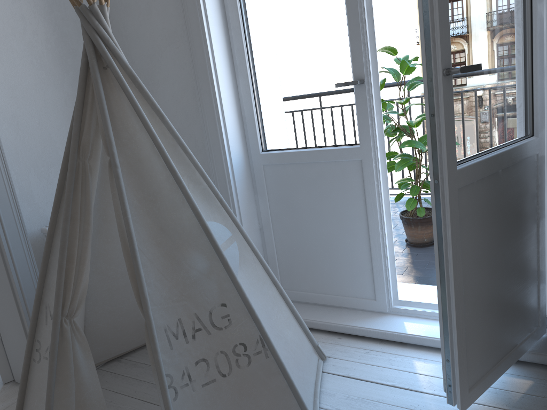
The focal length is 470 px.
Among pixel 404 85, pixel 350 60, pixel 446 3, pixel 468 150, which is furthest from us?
pixel 404 85

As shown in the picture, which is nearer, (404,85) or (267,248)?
(267,248)

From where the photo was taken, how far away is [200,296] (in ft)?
4.87

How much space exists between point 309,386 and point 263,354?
1.18ft

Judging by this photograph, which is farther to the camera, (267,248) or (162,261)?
(267,248)

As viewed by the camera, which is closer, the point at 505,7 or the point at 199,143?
the point at 505,7

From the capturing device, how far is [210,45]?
6.75 ft

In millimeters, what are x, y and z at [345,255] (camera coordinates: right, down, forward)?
(332, 216, 2173)

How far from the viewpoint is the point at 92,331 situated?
2057 mm

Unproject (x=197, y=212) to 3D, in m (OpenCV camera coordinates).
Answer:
(-0.24, 0.01, 1.48)

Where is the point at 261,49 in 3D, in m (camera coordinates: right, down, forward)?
(-0.05, -0.71, 2.10)

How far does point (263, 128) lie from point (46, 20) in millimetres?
1055

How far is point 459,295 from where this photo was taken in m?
1.37

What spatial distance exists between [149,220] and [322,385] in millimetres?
920

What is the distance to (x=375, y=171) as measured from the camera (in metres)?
1.99

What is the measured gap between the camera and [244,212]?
227 centimetres

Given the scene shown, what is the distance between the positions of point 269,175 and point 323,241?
41cm

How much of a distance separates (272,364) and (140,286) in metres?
0.50

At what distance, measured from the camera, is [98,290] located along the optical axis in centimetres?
196

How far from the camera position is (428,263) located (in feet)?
8.82

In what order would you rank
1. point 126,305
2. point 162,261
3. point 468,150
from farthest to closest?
point 126,305, point 162,261, point 468,150

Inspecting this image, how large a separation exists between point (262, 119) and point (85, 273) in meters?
1.10

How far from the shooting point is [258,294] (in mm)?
1741
